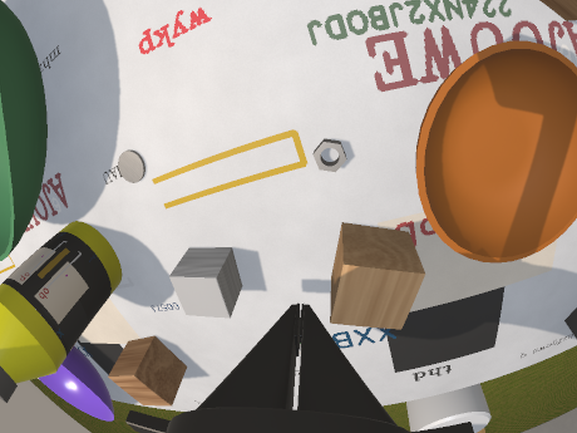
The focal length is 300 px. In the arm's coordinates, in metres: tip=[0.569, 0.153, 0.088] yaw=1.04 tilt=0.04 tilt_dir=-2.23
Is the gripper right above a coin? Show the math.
Coin: pixel (132, 166)
Where the gripper would land: (307, 270)
Offset right in the picture ≈ -0.094 m
Offset up in the picture ≈ 0.063 m
Picture right, in the arm's axes = (cos(yaw), sin(yaw)) = (cos(1.04), sin(1.04)) = (0.506, 0.862)
Picture up, in the arm's axes = (-sin(yaw), cos(yaw)) = (-0.862, 0.506)
Move = offset right * picture right + offset up * picture up = -0.094 * (0.506, 0.862) + 0.063 * (-0.862, 0.506) = (-0.102, -0.049) m
New position = tip + move = (0.569, 0.153) + (-0.102, -0.049) = (0.467, 0.104) m
Distance to move = sqrt((-0.102)^2 + (-0.049)^2) = 0.113 m
Lined up (within 0.02 m)? 0.113 >= 0.02, so no
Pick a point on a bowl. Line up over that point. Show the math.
Bowl: pixel (508, 152)
Where the gripper would land: (307, 270)
Offset right in the picture ≈ 0.099 m
Offset up in the picture ≈ 0.073 m
Picture right, in the arm's axes = (cos(yaw), sin(yaw)) = (cos(1.04), sin(1.04)) = (0.506, 0.862)
Picture up, in the arm's axes = (-sin(yaw), cos(yaw)) = (-0.862, 0.506)
Move = offset right * picture right + offset up * picture up = 0.099 * (0.506, 0.862) + 0.073 * (-0.862, 0.506) = (-0.013, 0.122) m
New position = tip + move = (0.569, 0.153) + (-0.013, 0.122) = (0.556, 0.275) m
Distance to move = sqrt((-0.013)^2 + 0.122^2) = 0.123 m
Lined up before the move (within 0.02 m)? 0.123 >= 0.02, so no
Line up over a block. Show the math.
Block: pixel (148, 372)
Where the gripper would land: (307, 270)
Offset right in the picture ≈ -0.124 m
Offset up in the picture ≈ -0.087 m
Picture right, in the arm's axes = (cos(yaw), sin(yaw)) = (cos(1.04), sin(1.04)) = (0.506, 0.862)
Picture up, in the arm's axes = (-sin(yaw), cos(yaw)) = (-0.862, 0.506)
Move = offset right * picture right + offset up * picture up = -0.124 * (0.506, 0.862) + (-0.087) * (-0.862, 0.506) = (0.012, -0.151) m
New position = tip + move = (0.569, 0.153) + (0.012, -0.151) = (0.581, 0.002) m
Distance to move = sqrt(0.012^2 + (-0.151)^2) = 0.151 m
Lined up before the move (within 0.02 m)? 0.151 >= 0.02, so no
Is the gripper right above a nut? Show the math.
Nut: pixel (326, 163)
Where the gripper would land: (307, 270)
Offset right in the picture ≈ 0.011 m
Offset up in the picture ≈ 0.063 m
Picture right, in the arm's axes = (cos(yaw), sin(yaw)) = (cos(1.04), sin(1.04)) = (0.506, 0.862)
Picture up, in the arm's axes = (-sin(yaw), cos(yaw)) = (-0.862, 0.506)
Move = offset right * picture right + offset up * picture up = 0.011 * (0.506, 0.862) + 0.063 * (-0.862, 0.506) = (-0.049, 0.041) m
New position = tip + move = (0.569, 0.153) + (-0.049, 0.041) = (0.520, 0.194) m
Distance to move = sqrt((-0.049)^2 + 0.041^2) = 0.064 m
Lined up (within 0.02 m)? 0.064 >= 0.02, so no
